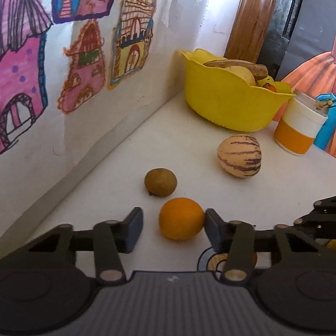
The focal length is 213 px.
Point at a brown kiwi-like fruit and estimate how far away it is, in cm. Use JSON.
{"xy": [160, 182], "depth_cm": 18.4}
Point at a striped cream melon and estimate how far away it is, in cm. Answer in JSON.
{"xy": [239, 156], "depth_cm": 22.5}
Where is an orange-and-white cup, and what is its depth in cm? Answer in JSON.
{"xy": [297, 129], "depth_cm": 32.4}
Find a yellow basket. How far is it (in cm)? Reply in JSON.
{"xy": [225, 102], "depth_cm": 29.4}
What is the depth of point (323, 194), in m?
0.273
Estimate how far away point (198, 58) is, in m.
0.381
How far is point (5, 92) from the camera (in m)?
0.070
